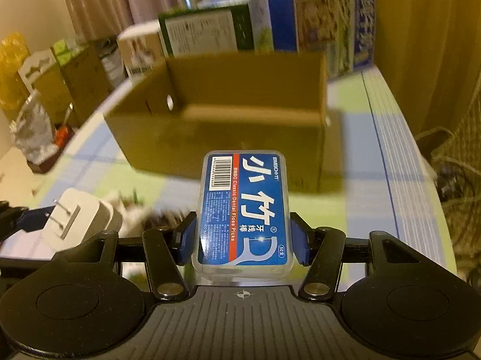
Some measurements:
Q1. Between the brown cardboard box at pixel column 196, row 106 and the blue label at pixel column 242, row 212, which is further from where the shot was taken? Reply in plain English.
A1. The more distant is the brown cardboard box.

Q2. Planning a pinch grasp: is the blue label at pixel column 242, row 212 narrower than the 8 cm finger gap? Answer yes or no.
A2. yes

